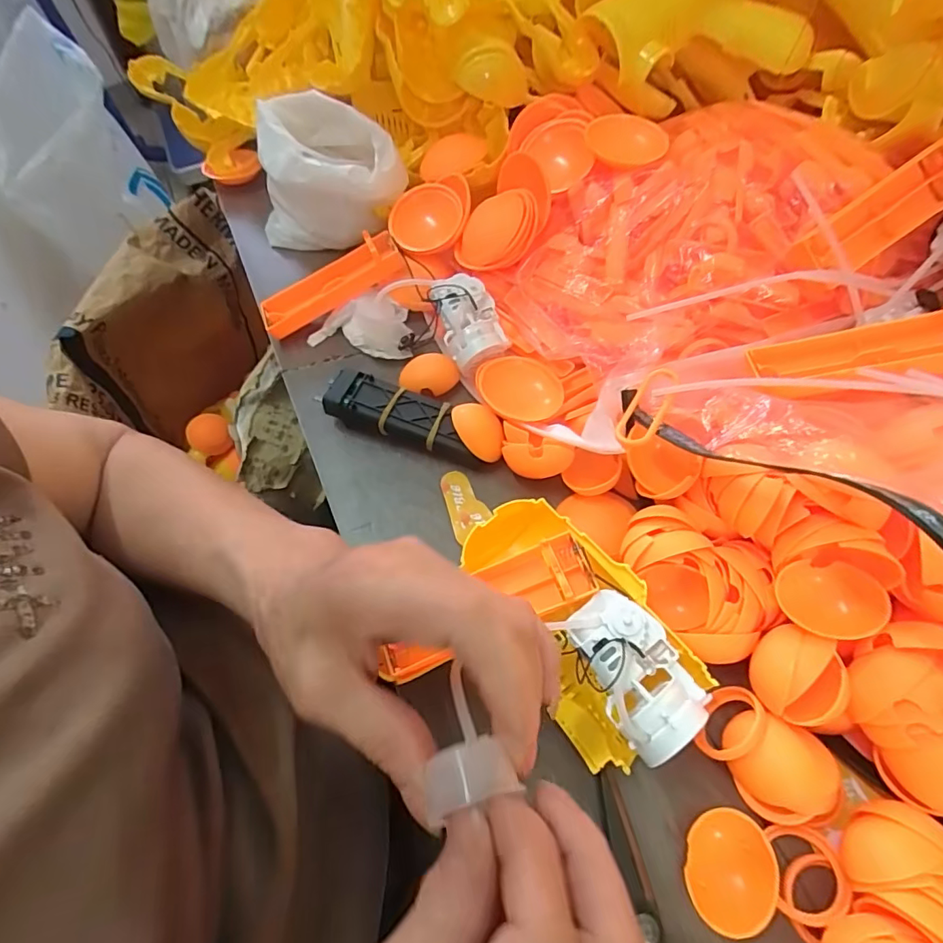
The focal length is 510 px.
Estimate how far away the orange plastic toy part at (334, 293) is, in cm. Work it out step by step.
Edges: (264, 322), (398, 251)
Actual size ≈ 11.3 cm
Size in the image = sqrt((398 - 264)^2 + (322 - 251)^2) = 152 px
Distance = focal length * actual size / size in the image = 510 * 11.3 / 152 = 37.9 cm
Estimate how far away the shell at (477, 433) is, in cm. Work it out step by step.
Edges: (457, 405), (498, 461)
Actual size ≈ 4.4 cm
Size in the image = sqrt((498 - 457)^2 + (461 - 405)^2) = 69 px
Distance = focal length * actual size / size in the image = 510 * 4.4 / 69 = 32.5 cm
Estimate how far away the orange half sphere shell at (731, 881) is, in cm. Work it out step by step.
Edges: (731, 807), (731, 939)
Actual size ≈ 5.7 cm
Size in the image = 939 - 807 = 132 px
Distance = focal length * actual size / size in the image = 510 * 5.7 / 132 = 22.0 cm
